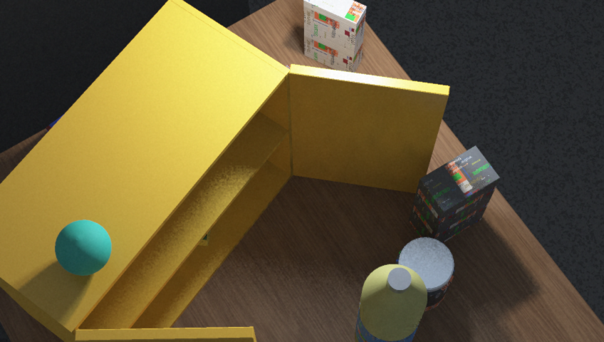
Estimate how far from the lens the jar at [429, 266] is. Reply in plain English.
Roughly 1.45 m from the viewpoint.

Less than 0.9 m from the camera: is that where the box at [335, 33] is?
Nope

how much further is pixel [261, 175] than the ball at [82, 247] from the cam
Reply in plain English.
My estimate is 0.48 m.

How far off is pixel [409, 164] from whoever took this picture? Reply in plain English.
Estimated at 1.52 m.

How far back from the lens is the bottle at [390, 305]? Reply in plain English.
Roughly 1.28 m from the viewpoint.

